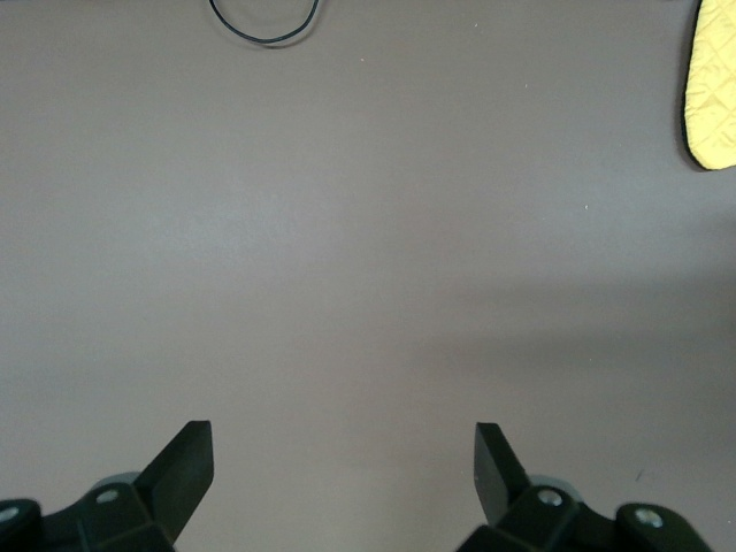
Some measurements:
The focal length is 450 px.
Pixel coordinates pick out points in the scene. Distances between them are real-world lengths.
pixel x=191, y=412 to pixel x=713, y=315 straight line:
0.73 m
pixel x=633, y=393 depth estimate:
0.60 m
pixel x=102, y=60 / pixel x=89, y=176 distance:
0.16 m
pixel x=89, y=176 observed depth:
0.61 m
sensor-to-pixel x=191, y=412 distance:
0.62 m
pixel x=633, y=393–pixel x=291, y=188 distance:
0.54 m
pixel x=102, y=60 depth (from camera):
0.60 m
